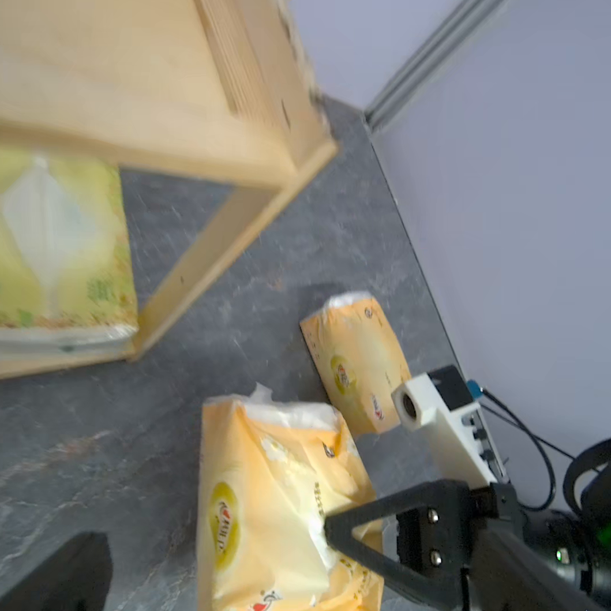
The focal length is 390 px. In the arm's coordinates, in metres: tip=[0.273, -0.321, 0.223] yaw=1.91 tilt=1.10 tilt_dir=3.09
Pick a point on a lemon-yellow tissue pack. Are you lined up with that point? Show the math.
Lemon-yellow tissue pack: at (35, 275)
Spot straight below the gripper: (85, 555)
Error right in the image ≈ -0.071 m
Error up in the image ≈ 0.129 m
Image right, in the arm's axes = (cos(yaw), sin(yaw)) = (cos(1.91), sin(1.91)) = (-0.333, 0.943)
Image up, in the arm's axes = (-sin(yaw), cos(yaw)) = (-0.943, -0.333)
Move = error right × image right + error up × image up = -0.071 × (-0.333, 0.943) + 0.129 × (-0.943, -0.333) = (-0.098, -0.110) m
Goal = tip + move = (0.273, -0.321) + (-0.098, -0.110) = (0.175, -0.431) m
Length of the move = √((-0.098)² + (-0.110)²) = 0.147 m
Lined up (within 0.02 m)? 0.147 ≥ 0.02, so no
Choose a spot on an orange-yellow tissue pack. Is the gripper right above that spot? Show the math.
Orange-yellow tissue pack: at (358, 357)
Spot straight below the gripper: (85, 555)
Error right in the image ≈ 0.208 m
Error up in the image ≈ 0.166 m
Image right, in the arm's axes = (cos(yaw), sin(yaw)) = (cos(1.91), sin(1.91)) = (-0.333, 0.943)
Image up, in the arm's axes = (-sin(yaw), cos(yaw)) = (-0.943, -0.333)
Move = error right × image right + error up × image up = 0.208 × (-0.333, 0.943) + 0.166 × (-0.943, -0.333) = (-0.226, 0.141) m
Goal = tip + move = (0.273, -0.321) + (-0.226, 0.141) = (0.047, -0.180) m
Length of the move = √((-0.226)² + 0.141²) = 0.266 m
Lined up (within 0.02 m)? 0.266 ≥ 0.02, so no
